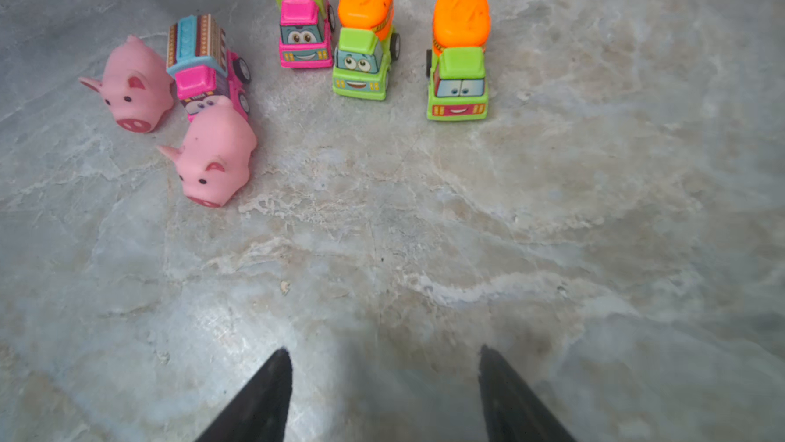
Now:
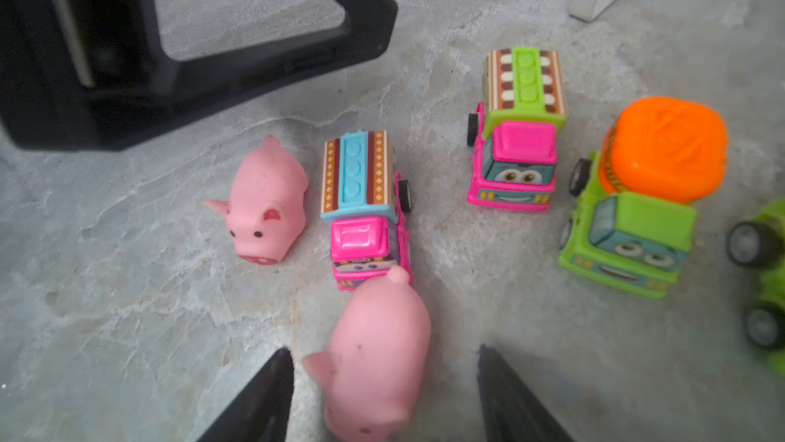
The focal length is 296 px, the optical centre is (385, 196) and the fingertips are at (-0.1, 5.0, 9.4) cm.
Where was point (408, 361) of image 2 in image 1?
[229, 141]
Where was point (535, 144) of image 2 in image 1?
[303, 12]
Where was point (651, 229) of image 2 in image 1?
[352, 45]
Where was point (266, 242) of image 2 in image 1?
[136, 106]
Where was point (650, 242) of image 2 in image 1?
[354, 53]
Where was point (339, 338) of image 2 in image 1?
[185, 140]
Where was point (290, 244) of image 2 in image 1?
[160, 115]
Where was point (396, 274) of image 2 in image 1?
[223, 100]
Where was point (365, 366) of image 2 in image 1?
[200, 146]
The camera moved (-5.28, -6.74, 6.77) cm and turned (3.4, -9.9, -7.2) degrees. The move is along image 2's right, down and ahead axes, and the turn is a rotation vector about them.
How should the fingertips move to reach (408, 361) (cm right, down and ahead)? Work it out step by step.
Same point in image 1: (229, 141)
Lens distortion: small
With the camera's turn undone = (229, 141) rotated by (-3.4, 9.9, 7.2) degrees = (297, 148)
Shift in y = 148 - 361 = -213 px
Pixels from centre = 148 - 196 = -48 px
Depth = (focal length * move down - pixels from centre * move ahead) / shift = (296 * (-6.74) - (-48) * 6.77) / (-213) = (-1995.04 - (-324.96)) / (-213) = -1670.08 / (-213) = 7.8 cm
Right of the camera: about 0.6 cm
Down from the camera: about 4.1 cm
Offset = (right, down, depth) - fingertips = (0.6, 4.1, 7.8) - (-0.1, 5.0, 9.4) = (0.7, -0.9, -1.6) cm
Would closing now pinch that exact spot? maybe
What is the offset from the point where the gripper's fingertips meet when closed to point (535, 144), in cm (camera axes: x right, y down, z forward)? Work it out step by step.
Same point in image 1: (303, 12)
Lens distortion: small
With the camera's turn undone = (303, 12) rotated by (-3.4, 9.9, 7.2) degrees = (379, 35)
Shift in x = 379 - 535 = -156 px
Pixels from centre = 379 - 385 = -6 px
Depth = (focal length * move right - pixels from centre * move ahead) / shift = (296 * (-5.28) - (-6) * 6.77) / (-156) = (-1562.88 - (-40.62)) / (-156) = -1522.26 / (-156) = 9.8 cm
Right of the camera = (x - centre x) * depth / focal length = (535 - 385) * 9.8 / 296 = 5.0 cm
Down from the camera = (y - centre y) * depth / focal length = (144 - 196) * 9.8 / 296 = -1.7 cm
Offset = (right, down, depth) - fingertips = (5.0, -1.7, 9.8) - (-0.1, 5.0, 9.4) = (5.1, -6.7, 0.4) cm
Would closing now pinch that exact spot? no
